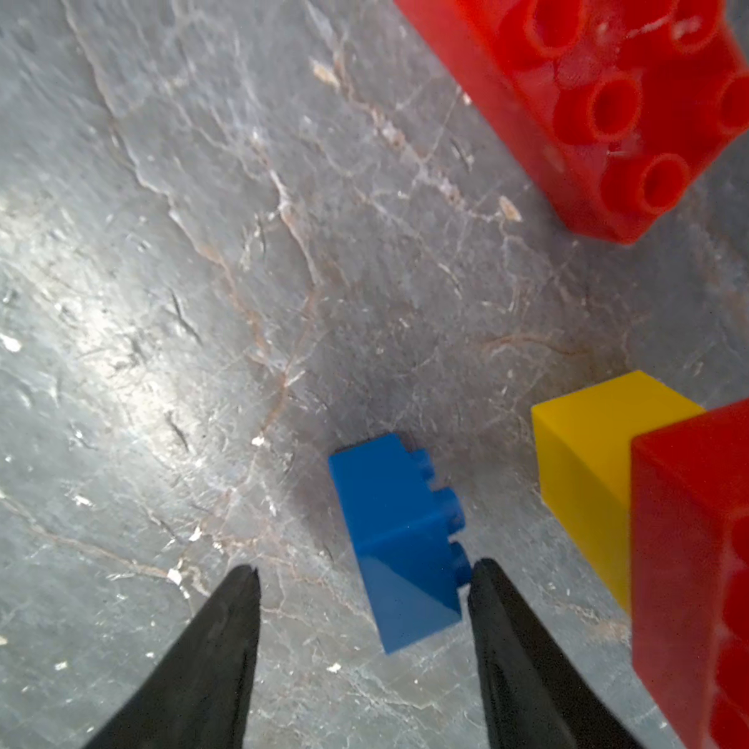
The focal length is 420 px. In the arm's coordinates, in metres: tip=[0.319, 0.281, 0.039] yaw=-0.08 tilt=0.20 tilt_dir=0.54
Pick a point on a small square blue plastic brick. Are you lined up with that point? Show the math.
Small square blue plastic brick: pixel (403, 518)
Where the gripper would land: (366, 601)
Offset right in the picture ≈ 0.007 m
Offset up in the picture ≈ 0.020 m
Picture right, in the arm's axes = (cos(yaw), sin(yaw)) = (cos(-0.08), sin(-0.08)) = (0.997, -0.080)
Picture up, in the arm's axes = (-sin(yaw), cos(yaw)) = (0.080, 0.997)
Move = offset right × picture right + offset up × picture up = 0.007 × (0.997, -0.080) + 0.020 × (0.080, 0.997) = (0.009, 0.019) m
Target = tip + move = (0.319, 0.281) + (0.009, 0.019) = (0.328, 0.300) m
Distance to move = √(0.009² + 0.019²) = 0.021 m
Lined up (within 0.02 m)? 0.021 ≥ 0.02, so no
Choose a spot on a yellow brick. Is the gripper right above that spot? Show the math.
Yellow brick: pixel (587, 425)
Where the gripper would land: (366, 601)
Offset right in the picture ≈ 0.056 m
Offset up in the picture ≈ 0.032 m
Picture right, in the arm's axes = (cos(yaw), sin(yaw)) = (cos(-0.08), sin(-0.08)) = (0.997, -0.080)
Picture up, in the arm's axes = (-sin(yaw), cos(yaw)) = (0.080, 0.997)
Move = offset right × picture right + offset up × picture up = 0.056 × (0.997, -0.080) + 0.032 × (0.080, 0.997) = (0.058, 0.027) m
Target = tip + move = (0.319, 0.281) + (0.058, 0.027) = (0.377, 0.308) m
Distance to move = √(0.058² + 0.027²) = 0.064 m
Lined up (within 0.02 m)? 0.064 ≥ 0.02, so no
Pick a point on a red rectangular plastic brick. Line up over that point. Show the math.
Red rectangular plastic brick: pixel (616, 92)
Where the gripper would land: (366, 601)
Offset right in the picture ≈ 0.040 m
Offset up in the picture ≈ 0.096 m
Picture right, in the arm's axes = (cos(yaw), sin(yaw)) = (cos(-0.08), sin(-0.08)) = (0.997, -0.080)
Picture up, in the arm's axes = (-sin(yaw), cos(yaw)) = (0.080, 0.997)
Move = offset right × picture right + offset up × picture up = 0.040 × (0.997, -0.080) + 0.096 × (0.080, 0.997) = (0.048, 0.093) m
Target = tip + move = (0.319, 0.281) + (0.048, 0.093) = (0.367, 0.374) m
Distance to move = √(0.048² + 0.093²) = 0.105 m
Lined up to begin with (within 0.02 m)? 0.105 ≥ 0.02, so no
